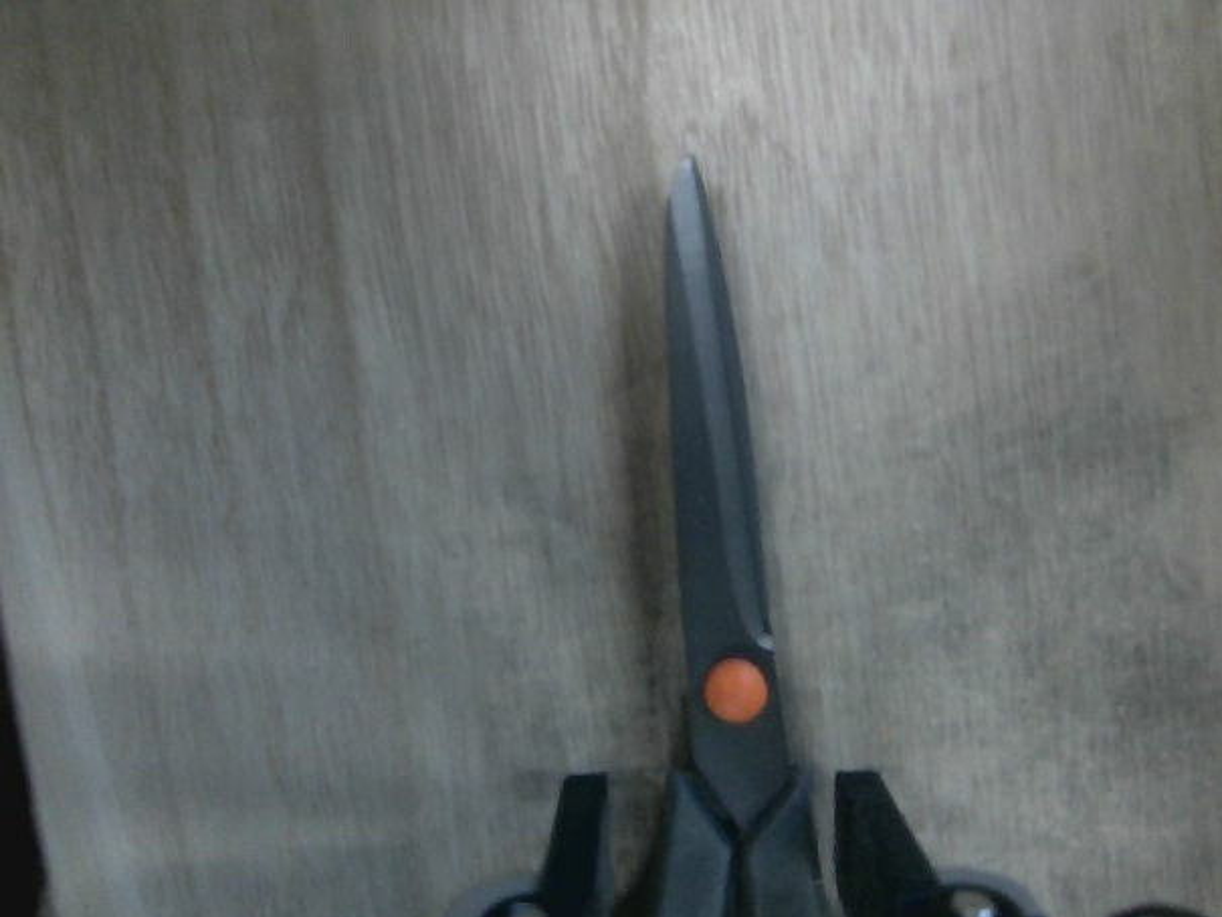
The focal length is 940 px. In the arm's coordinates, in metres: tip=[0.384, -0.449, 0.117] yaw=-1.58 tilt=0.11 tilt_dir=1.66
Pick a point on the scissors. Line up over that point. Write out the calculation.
Scissors: pixel (734, 893)
Where the gripper would land: (720, 825)
Gap right in the image ≈ 0.002 m
Gap up in the image ≈ -0.007 m
Image right, in the arm's axes = (cos(yaw), sin(yaw)) = (cos(-1.58), sin(-1.58)) = (-0.009, -1.000)
Image up, in the arm's axes = (-sin(yaw), cos(yaw)) = (1.000, -0.009)
Move = gap right × image right + gap up × image up = 0.002 × (-0.009, -1.000) + (-0.007) × (1.000, -0.009) = (-0.007, -0.002) m
New position = tip + move = (0.384, -0.449) + (-0.007, -0.002) = (0.377, -0.451) m
Length of the move = √((-0.007)² + (-0.002)²) = 0.007 m
Lined up already (within 0.02 m)? 0.007 < 0.02, so yes
